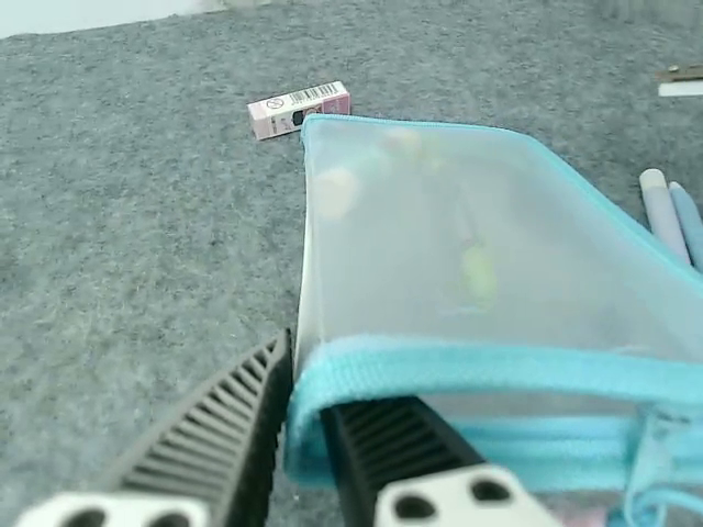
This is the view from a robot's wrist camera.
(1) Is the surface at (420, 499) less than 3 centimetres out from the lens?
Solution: Nope.
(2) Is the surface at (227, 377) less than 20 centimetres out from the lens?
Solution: Yep.
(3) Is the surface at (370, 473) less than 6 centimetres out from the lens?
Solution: Nope.
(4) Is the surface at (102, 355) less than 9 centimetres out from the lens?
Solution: Nope.
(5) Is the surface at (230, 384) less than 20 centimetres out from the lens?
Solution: Yep.
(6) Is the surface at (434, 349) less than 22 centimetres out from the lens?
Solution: Yep.
